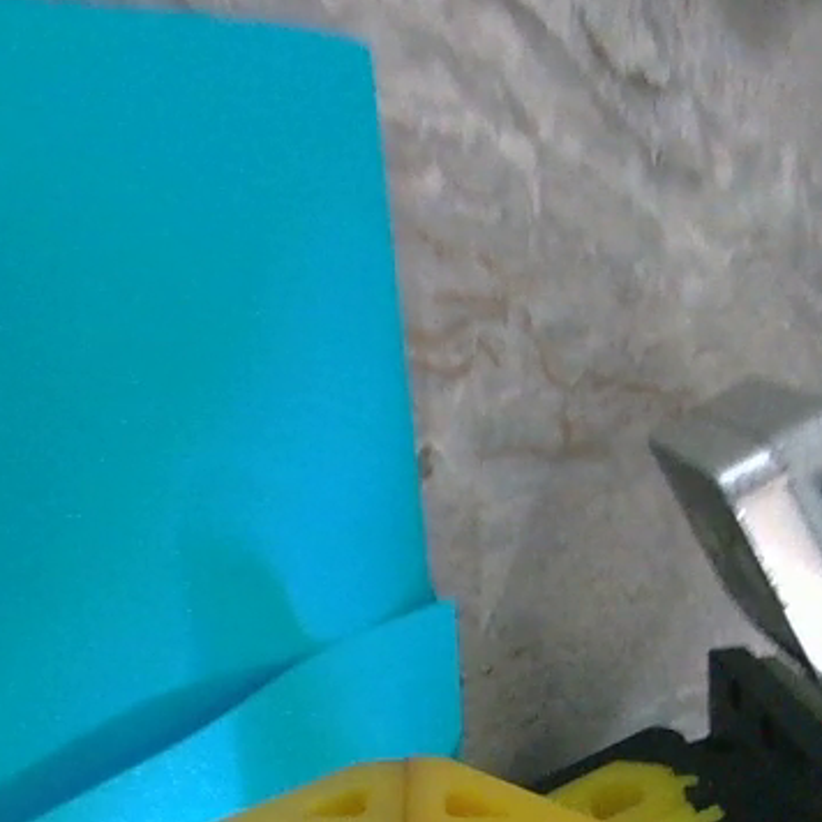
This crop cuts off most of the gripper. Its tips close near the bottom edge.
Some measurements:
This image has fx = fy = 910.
Which way is the blue paper located at [56, 252] from the hand, and how far along each of the hand's axes in cm? Answer in JSON. Use signs: + is right and up and forward.
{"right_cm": -4.3, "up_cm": 4.8, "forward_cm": 4.5}

